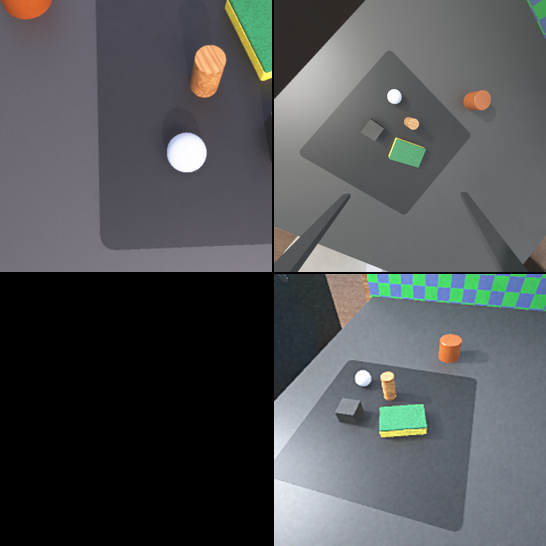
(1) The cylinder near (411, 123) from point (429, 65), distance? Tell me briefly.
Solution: Best guess: 0.191 m.
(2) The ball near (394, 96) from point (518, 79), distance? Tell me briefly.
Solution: Best guess: 0.468 m.
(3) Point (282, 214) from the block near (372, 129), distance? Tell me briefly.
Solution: Best guess: 0.348 m.
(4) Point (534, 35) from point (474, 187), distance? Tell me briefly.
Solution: Best guess: 0.597 m.
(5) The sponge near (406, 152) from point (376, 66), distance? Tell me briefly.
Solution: Best guess: 0.257 m.
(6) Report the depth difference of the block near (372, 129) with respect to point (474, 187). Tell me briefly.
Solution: About -0.153 m.
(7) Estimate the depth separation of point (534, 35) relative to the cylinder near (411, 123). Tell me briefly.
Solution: 0.099 m farther.
